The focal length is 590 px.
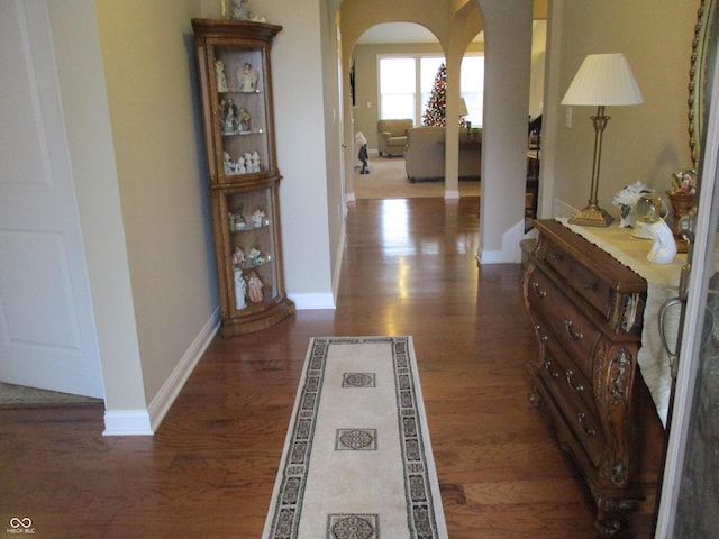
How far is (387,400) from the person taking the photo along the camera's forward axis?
279 cm

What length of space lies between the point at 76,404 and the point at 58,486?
0.66 metres

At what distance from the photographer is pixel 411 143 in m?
10.0

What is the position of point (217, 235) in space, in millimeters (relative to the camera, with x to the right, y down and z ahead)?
(-844, -203, 3502)

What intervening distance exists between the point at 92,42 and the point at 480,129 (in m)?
8.76

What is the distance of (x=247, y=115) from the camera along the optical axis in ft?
12.0

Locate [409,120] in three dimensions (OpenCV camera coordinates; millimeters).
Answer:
(1262, -3759, 14891)

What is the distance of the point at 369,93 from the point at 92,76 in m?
13.5

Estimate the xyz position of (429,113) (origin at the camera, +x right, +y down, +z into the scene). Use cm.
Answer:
(168, -373, 1412)

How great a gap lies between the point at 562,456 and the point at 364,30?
6.86 metres

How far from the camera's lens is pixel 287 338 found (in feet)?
11.8

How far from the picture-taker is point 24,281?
108 inches

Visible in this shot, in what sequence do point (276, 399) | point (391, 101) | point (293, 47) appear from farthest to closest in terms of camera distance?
point (391, 101)
point (293, 47)
point (276, 399)

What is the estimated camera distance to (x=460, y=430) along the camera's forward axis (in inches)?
99.7

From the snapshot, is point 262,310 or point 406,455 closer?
point 406,455

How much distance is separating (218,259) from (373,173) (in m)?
8.47

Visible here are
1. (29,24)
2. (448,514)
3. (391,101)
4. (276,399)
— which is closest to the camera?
(448,514)

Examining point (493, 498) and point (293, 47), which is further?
point (293, 47)

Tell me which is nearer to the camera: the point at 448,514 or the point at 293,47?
the point at 448,514

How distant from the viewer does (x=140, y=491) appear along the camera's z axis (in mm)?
2188

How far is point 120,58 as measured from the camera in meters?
2.37

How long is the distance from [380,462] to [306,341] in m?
1.34

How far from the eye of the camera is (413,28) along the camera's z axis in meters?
13.0
